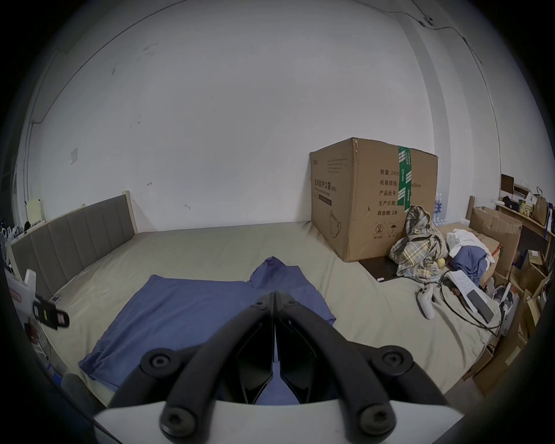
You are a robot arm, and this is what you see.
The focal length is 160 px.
Question: What's the depth of the spot at pixel (245, 165) in this frame? Use cm.
Answer: 105.5

Question: Is the spot at pixel (191, 184) in excess of 60 cm from the lens?
Answer: Yes.

Question: Tell me how far into the scene the spot at pixel (201, 98) sits, measured from the camera. Use cm.
Answer: 86.6

Question: Looking at this photo, is the spot at pixel (383, 192) or the spot at pixel (290, 144) farther from where the picture was taken?
Answer: spot at pixel (290, 144)

